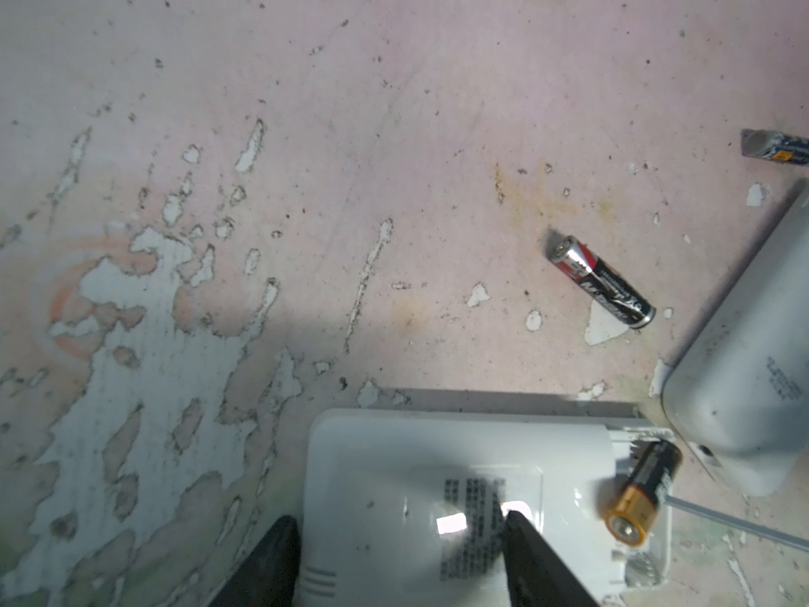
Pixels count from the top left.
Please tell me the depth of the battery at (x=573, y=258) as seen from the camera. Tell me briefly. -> 119 millimetres or so.
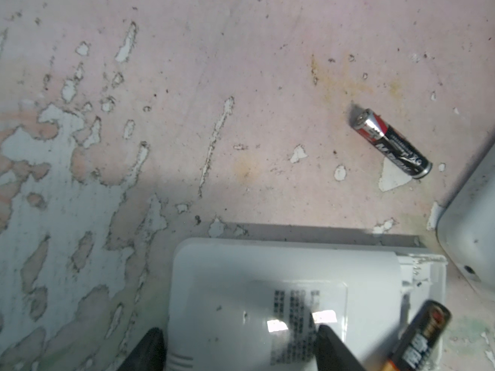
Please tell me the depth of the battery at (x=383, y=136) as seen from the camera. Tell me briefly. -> 119 millimetres or so.
